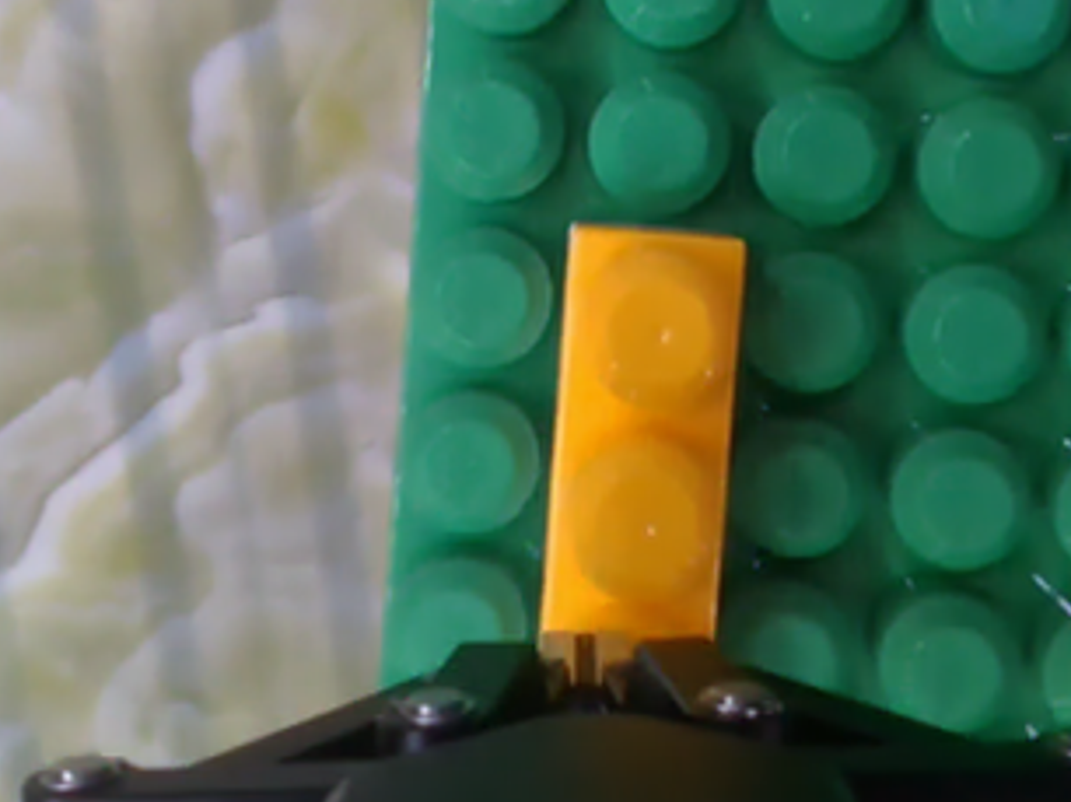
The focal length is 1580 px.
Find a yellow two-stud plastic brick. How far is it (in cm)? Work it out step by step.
Location: (656, 285)
Endpoints: (558, 428), (729, 442)
Apparent size = sqrt((729 - 558)**2 + (442 - 428)**2) = 172 px
Physical size ~ 3.0 cm
Depth = focal length * physical size / apparent size = 1580 * 3.0 / 172 = 27.6 cm
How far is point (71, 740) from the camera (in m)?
0.361
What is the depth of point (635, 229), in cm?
27.7
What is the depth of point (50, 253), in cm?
35.8
